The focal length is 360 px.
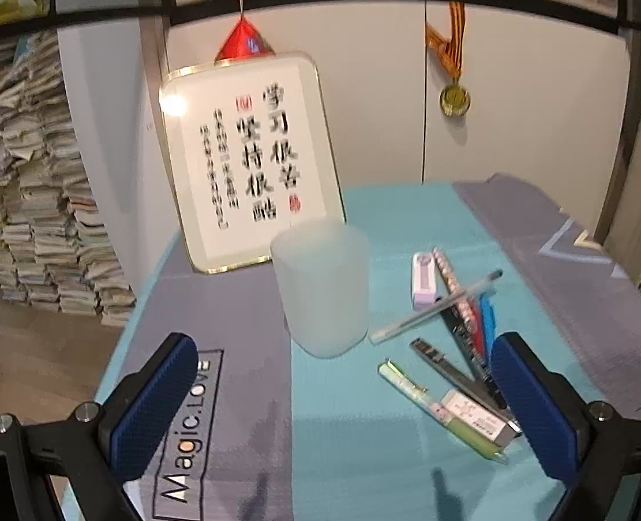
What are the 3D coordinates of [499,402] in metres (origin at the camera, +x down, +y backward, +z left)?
(0.107, -0.221, -0.128)

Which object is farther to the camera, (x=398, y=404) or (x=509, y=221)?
(x=509, y=221)

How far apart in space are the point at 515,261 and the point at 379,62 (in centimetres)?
44.9

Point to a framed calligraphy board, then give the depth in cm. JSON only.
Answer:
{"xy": [247, 158], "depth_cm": 38.5}

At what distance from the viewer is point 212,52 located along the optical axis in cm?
57.9

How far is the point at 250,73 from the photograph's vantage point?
368mm

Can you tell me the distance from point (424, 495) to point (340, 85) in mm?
649

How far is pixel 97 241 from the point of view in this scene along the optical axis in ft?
2.965

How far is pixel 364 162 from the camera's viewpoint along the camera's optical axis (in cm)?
70.8

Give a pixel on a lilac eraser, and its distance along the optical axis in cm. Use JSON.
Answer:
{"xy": [424, 280], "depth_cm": 34.1}

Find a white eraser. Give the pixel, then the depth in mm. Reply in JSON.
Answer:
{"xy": [475, 413], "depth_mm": 218}

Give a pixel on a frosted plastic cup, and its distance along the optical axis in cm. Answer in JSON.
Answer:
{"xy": [321, 288], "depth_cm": 24.6}

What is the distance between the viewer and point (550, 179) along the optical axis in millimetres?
698

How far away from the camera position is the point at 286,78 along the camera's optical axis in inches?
14.90

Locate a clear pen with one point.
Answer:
(435, 307)

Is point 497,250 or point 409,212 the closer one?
point 497,250

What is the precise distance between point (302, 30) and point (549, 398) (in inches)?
26.37

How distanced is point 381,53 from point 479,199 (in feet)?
1.090

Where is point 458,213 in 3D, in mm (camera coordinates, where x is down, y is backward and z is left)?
(-65, -463, -191)

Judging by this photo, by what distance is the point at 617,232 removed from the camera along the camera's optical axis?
752 mm

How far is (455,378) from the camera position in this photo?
252 mm

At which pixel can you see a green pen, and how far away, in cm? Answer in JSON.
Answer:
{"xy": [435, 407], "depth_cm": 23.4}

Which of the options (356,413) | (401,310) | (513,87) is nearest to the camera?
(356,413)
